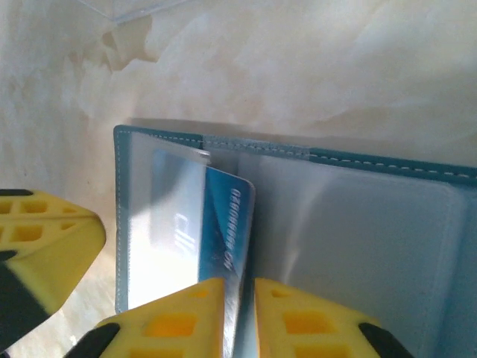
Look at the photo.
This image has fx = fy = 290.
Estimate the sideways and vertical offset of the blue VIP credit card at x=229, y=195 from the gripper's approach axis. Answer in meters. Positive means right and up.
[-0.004, 0.027]
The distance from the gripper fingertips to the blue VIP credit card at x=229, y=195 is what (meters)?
0.031
